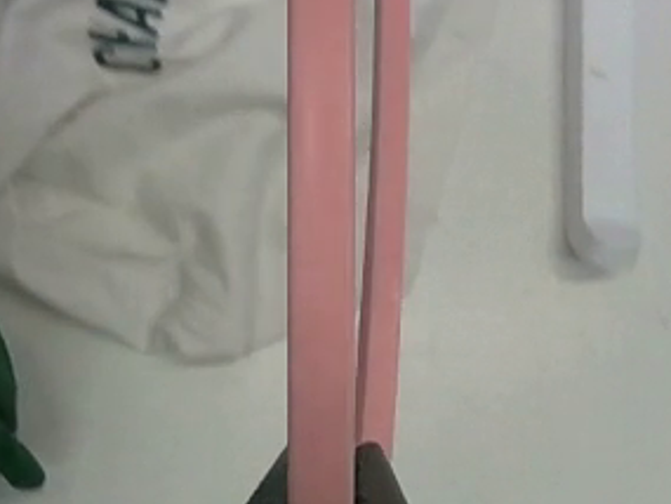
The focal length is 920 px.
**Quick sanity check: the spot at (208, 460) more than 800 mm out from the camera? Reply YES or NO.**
NO

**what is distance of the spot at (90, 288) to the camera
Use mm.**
about 407 mm

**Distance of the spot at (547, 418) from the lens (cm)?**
about 44.0 cm

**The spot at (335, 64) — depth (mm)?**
about 96 mm

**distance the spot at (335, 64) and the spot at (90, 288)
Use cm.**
about 33.0 cm

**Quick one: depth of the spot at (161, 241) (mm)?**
about 413 mm

